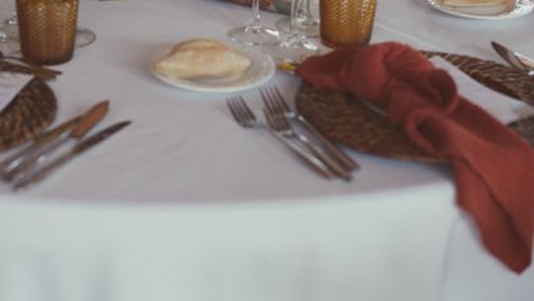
Determine the length of the white ceramic plate near [224, 84]. No need to be exact. Spell it out. Fourteen centimetres
Length of the straight line joining the white ceramic plate near [224, 84] and the woven wicker placemat near [394, 140]? No need to be exact. Spell it out. Twenty-three centimetres
